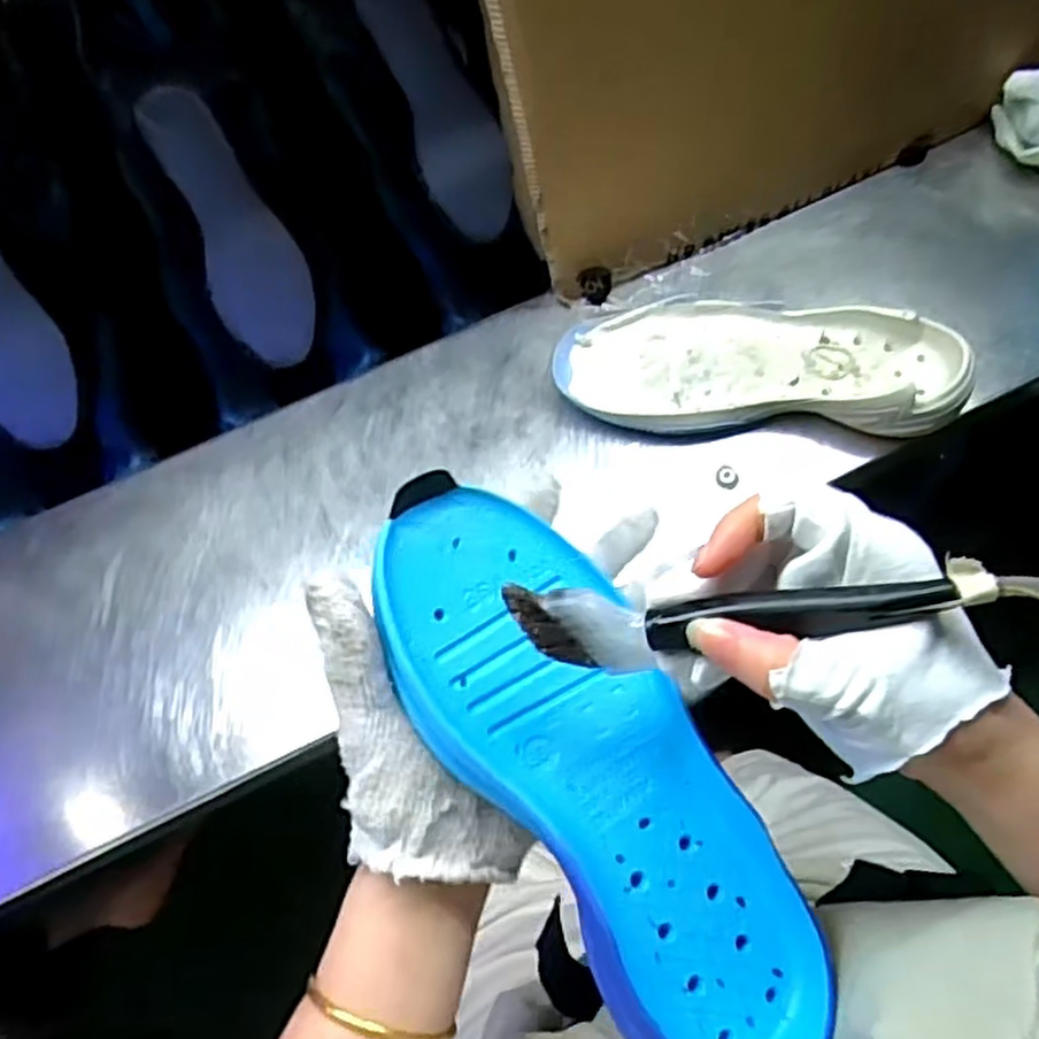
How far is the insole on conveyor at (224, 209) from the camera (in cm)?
65.9
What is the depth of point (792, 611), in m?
0.269
